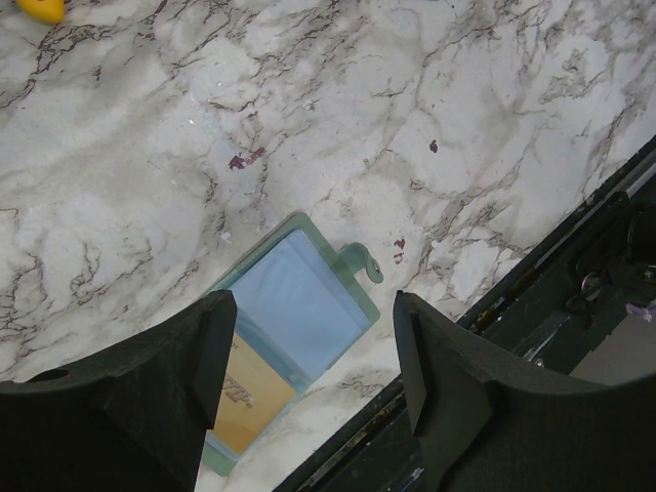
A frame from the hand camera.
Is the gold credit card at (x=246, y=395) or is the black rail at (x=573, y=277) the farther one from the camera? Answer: the black rail
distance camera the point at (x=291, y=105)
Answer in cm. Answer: Roughly 26.0 centimetres.
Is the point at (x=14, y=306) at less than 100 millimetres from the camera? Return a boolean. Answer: False
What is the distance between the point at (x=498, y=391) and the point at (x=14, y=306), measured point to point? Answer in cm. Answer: About 24.8 centimetres apart.
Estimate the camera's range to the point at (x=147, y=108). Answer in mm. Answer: Looks like 226 millimetres.
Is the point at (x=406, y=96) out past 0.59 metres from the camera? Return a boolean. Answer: False
